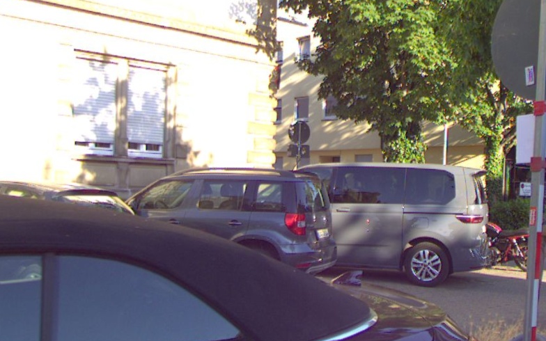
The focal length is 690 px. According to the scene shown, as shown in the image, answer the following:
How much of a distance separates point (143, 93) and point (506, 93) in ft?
41.0

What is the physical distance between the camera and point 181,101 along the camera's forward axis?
14.4 meters

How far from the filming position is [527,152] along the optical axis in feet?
9.96

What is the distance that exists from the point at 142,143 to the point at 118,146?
698 mm

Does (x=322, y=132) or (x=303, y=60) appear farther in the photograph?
(x=322, y=132)

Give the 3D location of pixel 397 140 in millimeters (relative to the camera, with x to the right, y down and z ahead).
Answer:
(2852, -654, 15977)

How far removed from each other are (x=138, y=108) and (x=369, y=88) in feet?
16.7

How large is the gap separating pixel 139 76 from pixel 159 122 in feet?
3.27

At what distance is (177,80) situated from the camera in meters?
14.4

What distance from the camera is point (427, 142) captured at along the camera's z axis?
2698 centimetres

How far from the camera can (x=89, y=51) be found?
1321 centimetres

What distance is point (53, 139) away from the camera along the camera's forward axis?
1262 centimetres

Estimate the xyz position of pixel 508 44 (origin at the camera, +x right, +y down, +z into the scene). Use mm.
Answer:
(1090, -559, 3229)

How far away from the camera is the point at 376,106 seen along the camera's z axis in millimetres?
16066

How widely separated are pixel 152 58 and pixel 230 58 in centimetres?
192

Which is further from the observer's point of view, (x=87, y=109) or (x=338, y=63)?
(x=338, y=63)

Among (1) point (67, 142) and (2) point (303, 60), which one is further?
(2) point (303, 60)

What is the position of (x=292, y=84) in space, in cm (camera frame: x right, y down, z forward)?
(93, -390, 3301)

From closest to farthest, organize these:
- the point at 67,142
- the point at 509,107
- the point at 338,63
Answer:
the point at 67,142 < the point at 338,63 < the point at 509,107

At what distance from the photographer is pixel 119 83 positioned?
13.7m

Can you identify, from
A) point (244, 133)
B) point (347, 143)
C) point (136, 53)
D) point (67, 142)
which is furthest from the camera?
point (347, 143)

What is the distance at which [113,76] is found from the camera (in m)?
13.7

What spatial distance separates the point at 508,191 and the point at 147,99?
1533 centimetres
